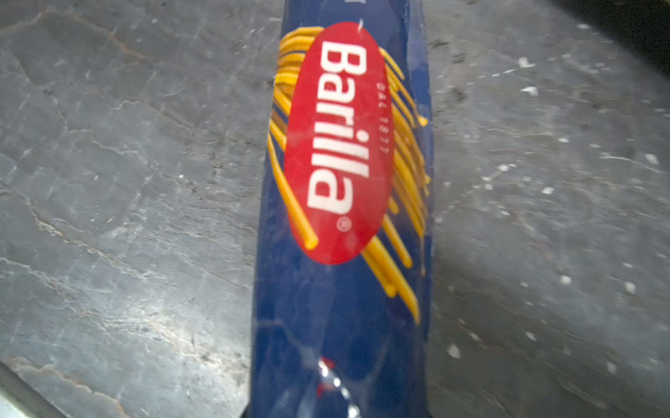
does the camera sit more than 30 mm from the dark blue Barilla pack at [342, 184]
Yes
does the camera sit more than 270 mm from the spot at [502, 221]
No
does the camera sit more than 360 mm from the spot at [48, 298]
No
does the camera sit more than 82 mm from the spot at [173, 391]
Yes
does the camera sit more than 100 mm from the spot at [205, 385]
Yes
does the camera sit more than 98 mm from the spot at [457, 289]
Yes
